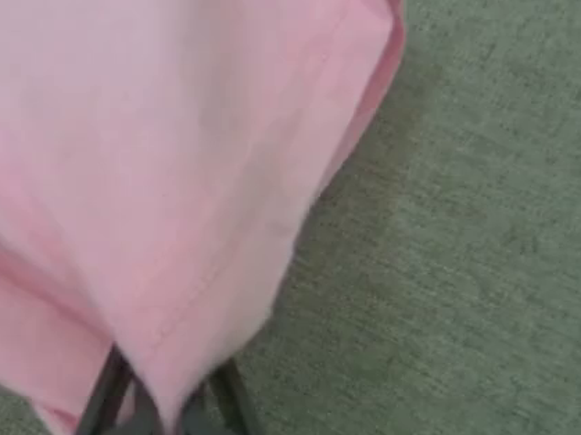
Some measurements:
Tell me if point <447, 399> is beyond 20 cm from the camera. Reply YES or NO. NO.
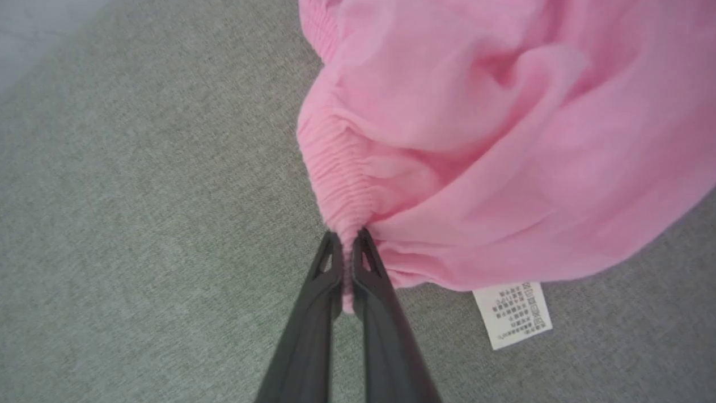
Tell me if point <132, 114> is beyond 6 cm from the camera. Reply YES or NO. YES.
